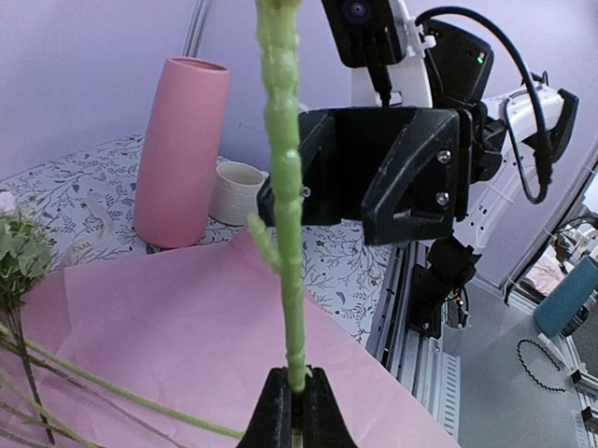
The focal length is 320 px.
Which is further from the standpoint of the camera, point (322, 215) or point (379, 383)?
point (379, 383)

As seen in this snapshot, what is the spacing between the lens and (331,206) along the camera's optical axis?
7.23 inches

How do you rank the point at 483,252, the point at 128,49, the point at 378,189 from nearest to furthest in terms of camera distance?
the point at 378,189 < the point at 128,49 < the point at 483,252

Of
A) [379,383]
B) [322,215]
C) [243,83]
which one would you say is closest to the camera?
[322,215]

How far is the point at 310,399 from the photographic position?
0.236 ft

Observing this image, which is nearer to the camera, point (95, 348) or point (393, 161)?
point (393, 161)

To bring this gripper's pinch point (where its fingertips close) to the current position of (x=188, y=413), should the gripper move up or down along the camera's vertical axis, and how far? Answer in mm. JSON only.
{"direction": "down", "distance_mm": 148}

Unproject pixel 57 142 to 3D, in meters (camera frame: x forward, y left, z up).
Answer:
(0.529, 0.503, 0.164)

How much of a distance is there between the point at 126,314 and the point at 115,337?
38 millimetres

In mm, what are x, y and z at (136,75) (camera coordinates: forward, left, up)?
(650, 384, 350)

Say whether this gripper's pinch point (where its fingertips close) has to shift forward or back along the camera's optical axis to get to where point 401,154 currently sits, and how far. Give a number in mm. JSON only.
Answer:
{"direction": "forward", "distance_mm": 25}

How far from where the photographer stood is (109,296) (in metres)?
0.354

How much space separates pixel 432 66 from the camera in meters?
0.196

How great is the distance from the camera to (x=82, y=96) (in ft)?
1.753

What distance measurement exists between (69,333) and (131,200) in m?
0.296

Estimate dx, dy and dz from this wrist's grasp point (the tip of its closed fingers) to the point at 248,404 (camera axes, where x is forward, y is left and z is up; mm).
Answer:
(214, 53, -151)

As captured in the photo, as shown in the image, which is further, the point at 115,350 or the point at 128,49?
the point at 128,49

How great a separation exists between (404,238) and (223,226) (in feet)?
1.540

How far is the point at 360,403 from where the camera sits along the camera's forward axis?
34.6 cm

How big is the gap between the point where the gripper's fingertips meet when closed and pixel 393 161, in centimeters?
8.6

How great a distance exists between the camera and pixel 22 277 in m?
0.269

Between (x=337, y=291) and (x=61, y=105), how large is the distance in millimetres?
647

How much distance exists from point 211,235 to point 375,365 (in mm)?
333

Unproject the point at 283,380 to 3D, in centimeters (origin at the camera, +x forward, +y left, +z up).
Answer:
(8.2, 0.4, -4.5)

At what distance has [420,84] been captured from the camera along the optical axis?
0.537 ft

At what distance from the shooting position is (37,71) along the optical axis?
0.404 m

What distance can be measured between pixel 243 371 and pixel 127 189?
0.413 meters
